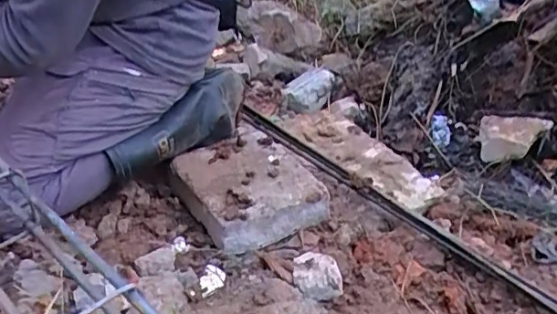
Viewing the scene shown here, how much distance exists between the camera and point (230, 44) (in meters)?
1.797

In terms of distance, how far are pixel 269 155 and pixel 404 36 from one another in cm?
83.3

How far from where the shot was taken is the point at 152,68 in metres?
0.863

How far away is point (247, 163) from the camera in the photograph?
1019 millimetres

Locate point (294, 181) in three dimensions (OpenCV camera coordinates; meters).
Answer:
(0.028, 0.042, 0.969)

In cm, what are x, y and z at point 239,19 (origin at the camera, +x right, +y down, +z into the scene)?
(-12.7, -45.1, 180.9)

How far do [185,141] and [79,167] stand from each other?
0.215m

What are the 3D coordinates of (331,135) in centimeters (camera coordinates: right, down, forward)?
(12.5, -5.0, 128.6)

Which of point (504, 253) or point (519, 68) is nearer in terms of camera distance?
point (504, 253)

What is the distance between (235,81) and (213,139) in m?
0.131

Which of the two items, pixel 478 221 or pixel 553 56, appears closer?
pixel 478 221

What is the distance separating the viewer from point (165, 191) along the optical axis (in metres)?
0.989

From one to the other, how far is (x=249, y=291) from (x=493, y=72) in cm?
89.3

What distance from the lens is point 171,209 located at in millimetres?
972

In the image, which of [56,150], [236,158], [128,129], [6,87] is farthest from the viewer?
[6,87]

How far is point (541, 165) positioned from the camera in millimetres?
1190

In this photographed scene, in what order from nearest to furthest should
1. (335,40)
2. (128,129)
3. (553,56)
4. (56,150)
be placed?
1. (56,150)
2. (128,129)
3. (553,56)
4. (335,40)

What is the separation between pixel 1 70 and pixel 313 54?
115.6cm

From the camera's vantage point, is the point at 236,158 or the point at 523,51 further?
the point at 523,51

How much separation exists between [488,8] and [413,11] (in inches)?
9.75

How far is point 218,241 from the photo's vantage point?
885mm

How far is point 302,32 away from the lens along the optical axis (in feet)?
5.380

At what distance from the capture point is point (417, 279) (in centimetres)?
87.7
